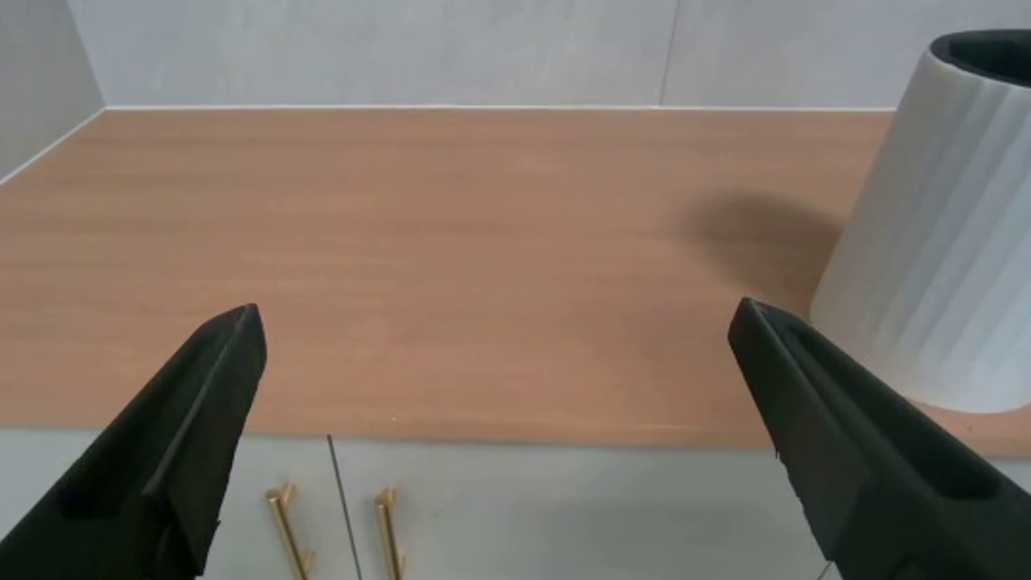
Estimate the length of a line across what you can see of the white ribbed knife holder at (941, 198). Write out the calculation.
Real size ≈ 23.9 cm
Endpoints: (941, 39), (941, 406)
Size in pixels = 406 - 39 = 367 px
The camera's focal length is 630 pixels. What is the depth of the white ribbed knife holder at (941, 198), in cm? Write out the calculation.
Distance from the camera = focal length * real size / size in pixels = 630 * 23.9 / 367 = 41.0 cm
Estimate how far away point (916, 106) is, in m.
0.373
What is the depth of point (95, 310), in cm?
52.8
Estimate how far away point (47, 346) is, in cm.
49.1
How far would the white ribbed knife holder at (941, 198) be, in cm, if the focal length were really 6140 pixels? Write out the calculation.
Distance from the camera = focal length * real size / size in pixels = 6140 * 23.9 / 367 = 399.9 cm
